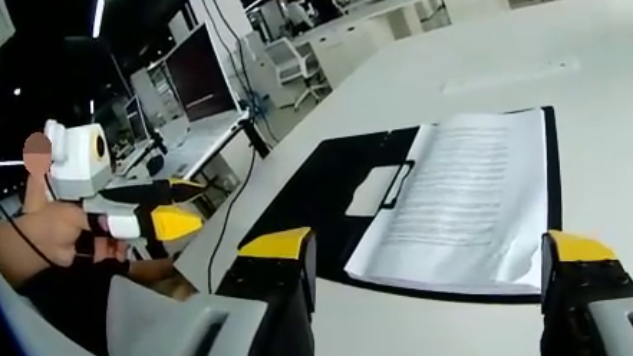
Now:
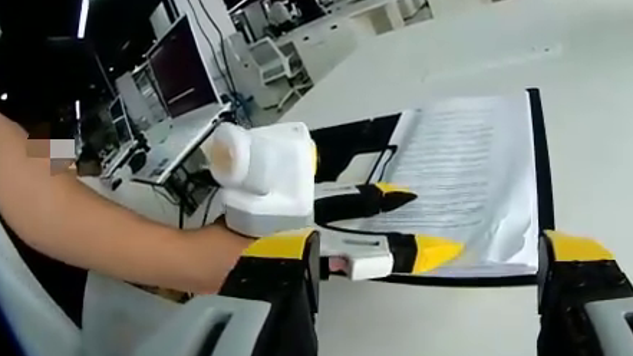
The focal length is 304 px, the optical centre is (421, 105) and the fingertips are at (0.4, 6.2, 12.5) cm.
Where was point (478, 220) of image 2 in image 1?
[489, 240]
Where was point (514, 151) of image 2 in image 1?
[527, 171]
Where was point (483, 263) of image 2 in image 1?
[492, 282]
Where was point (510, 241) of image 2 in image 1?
[518, 263]
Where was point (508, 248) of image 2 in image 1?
[516, 269]
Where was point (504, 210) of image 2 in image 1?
[514, 231]
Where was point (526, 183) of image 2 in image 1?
[537, 204]
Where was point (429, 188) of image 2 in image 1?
[444, 206]
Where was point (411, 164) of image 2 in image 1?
[427, 180]
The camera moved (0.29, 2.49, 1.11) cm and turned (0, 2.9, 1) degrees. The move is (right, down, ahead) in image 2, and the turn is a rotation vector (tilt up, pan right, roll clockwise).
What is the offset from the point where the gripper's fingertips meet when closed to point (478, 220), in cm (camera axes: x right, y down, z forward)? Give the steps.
Same point in image 1: (489, 240)
Lens distortion: too large to triangulate
Depth: about 27.0 cm
Right of the camera: about 5.5 cm
Down from the camera: about 10.9 cm
From the fingertips = (right, down, depth) - fingertips = (5.5, 10.9, 27.0) - (0.4, 6.2, 12.5) = (5.1, 4.7, 14.5) cm
Between the fingers? no
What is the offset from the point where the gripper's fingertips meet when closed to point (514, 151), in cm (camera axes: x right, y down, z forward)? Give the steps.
Same point in image 1: (527, 171)
Lens distortion: too large to triangulate
Depth: about 34.3 cm
Right of the camera: about 11.0 cm
Down from the camera: about 5.4 cm
From the fingertips = (right, down, depth) - fingertips = (11.0, 5.4, 34.3) - (0.4, 6.2, 12.5) = (10.6, -0.8, 21.8) cm
Between the fingers? no
